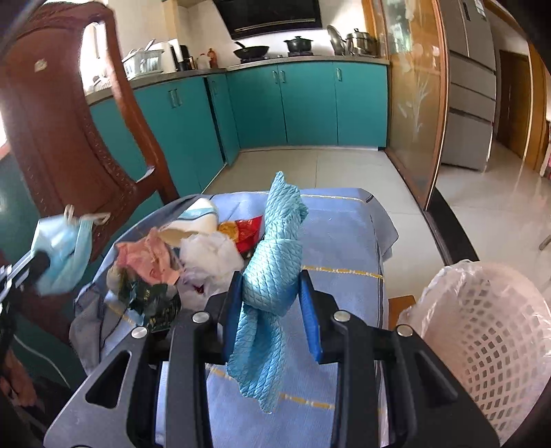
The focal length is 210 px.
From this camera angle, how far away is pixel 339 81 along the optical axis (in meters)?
1.246

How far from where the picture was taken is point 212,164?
134.5 centimetres

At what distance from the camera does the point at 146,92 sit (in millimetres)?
678

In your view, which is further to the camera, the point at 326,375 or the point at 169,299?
the point at 169,299

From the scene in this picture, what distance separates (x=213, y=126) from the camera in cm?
129.1

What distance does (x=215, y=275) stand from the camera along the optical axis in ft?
0.686

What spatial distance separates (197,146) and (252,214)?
99.1 cm

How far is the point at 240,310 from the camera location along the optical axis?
99mm

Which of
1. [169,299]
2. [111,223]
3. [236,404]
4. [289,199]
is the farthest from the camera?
[111,223]

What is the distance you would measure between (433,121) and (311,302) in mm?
1103

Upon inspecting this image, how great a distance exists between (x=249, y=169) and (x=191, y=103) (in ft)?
2.117

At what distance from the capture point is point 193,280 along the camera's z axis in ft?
0.686

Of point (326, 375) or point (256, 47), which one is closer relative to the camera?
point (326, 375)

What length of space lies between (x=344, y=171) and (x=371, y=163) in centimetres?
26.2

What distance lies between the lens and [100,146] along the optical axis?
25.2 centimetres

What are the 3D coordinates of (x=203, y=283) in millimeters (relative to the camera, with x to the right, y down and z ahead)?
(-74, 64, 213)

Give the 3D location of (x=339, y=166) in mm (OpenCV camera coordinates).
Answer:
(467, -398, 1394)
